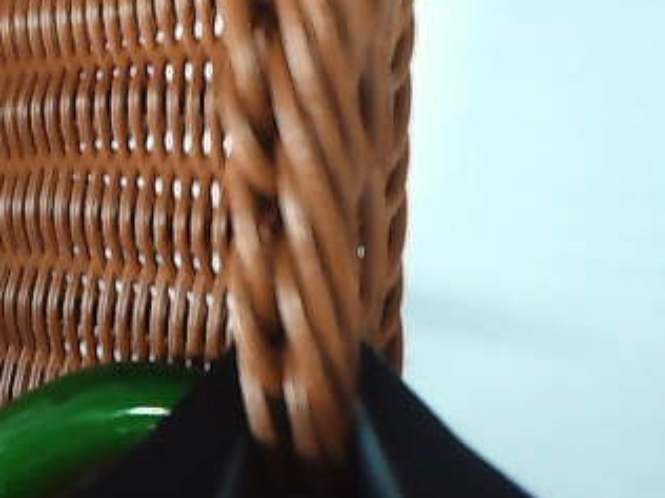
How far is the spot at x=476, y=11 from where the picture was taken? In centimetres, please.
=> 38.7
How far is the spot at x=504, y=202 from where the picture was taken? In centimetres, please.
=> 35.1
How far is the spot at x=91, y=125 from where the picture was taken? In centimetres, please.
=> 21.2
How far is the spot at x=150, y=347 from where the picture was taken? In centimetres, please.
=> 20.1
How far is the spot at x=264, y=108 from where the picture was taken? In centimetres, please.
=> 10.5
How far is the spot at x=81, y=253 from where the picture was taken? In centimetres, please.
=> 21.3
